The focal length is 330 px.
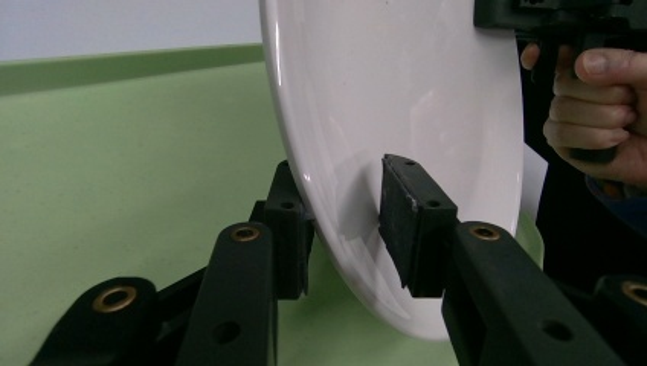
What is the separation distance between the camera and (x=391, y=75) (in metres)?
0.14

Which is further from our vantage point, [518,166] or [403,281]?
[518,166]

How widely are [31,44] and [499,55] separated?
255mm

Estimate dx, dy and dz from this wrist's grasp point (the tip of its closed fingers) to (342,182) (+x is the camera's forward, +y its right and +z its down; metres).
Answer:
(-0.008, -0.004, -0.007)

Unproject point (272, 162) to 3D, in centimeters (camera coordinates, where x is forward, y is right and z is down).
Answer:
(18.8, -2.8, -1.1)

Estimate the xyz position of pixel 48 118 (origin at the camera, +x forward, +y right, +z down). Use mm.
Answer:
(137, -115, -27)

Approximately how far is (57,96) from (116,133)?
0.03 metres

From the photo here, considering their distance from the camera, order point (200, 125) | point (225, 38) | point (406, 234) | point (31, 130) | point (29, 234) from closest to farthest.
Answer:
point (406, 234), point (29, 234), point (31, 130), point (200, 125), point (225, 38)

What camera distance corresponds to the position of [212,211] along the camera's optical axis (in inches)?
5.89

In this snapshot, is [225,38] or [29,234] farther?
[225,38]

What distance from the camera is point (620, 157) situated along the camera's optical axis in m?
0.22

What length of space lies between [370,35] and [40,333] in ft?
0.48

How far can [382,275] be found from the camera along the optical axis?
109 mm

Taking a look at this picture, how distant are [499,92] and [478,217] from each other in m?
0.08

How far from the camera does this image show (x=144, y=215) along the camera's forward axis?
5.23 inches

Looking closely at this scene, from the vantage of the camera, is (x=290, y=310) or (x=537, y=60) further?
(x=537, y=60)

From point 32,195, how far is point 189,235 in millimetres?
55

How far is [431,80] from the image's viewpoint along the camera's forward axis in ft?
0.56

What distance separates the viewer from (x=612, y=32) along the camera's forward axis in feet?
0.64

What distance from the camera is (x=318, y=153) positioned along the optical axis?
94 mm

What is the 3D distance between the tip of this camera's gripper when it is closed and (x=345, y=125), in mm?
26

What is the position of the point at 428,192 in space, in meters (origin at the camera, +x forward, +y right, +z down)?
(0.085, 0.027, 0.003)

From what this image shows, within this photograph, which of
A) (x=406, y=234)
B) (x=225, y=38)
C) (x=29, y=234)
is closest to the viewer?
(x=406, y=234)

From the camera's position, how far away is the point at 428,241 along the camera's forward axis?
8.1cm

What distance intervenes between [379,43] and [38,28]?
174 mm

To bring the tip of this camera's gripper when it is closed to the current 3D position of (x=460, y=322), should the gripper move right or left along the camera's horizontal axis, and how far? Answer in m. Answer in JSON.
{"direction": "right", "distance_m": 0.019}

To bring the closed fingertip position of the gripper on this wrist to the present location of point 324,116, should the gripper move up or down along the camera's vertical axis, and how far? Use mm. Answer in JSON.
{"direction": "up", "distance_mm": 27}
